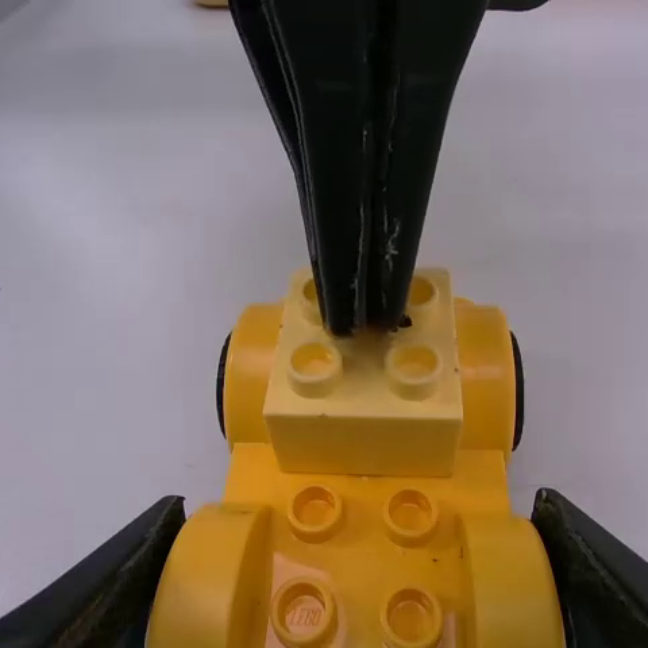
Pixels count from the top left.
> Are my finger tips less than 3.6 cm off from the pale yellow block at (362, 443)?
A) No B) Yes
B
